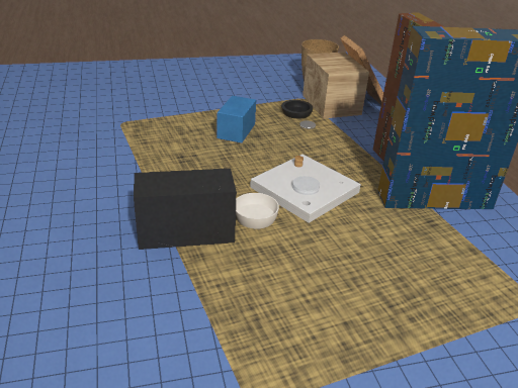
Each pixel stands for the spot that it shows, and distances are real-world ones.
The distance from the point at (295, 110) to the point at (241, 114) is 6 inches.
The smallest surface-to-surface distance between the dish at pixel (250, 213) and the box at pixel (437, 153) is 5 inches.
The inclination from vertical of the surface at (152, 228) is 0 degrees.
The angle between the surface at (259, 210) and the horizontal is 1 degree.
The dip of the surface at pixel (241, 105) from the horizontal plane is 0 degrees.
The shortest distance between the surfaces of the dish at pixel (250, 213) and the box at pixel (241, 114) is 6 inches.
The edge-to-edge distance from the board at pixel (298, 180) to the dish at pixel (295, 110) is 5 inches.
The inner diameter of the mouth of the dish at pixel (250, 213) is 2 inches.
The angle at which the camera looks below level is 34 degrees.
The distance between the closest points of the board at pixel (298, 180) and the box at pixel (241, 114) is 4 inches.
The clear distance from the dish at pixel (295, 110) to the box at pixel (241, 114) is 2 inches.
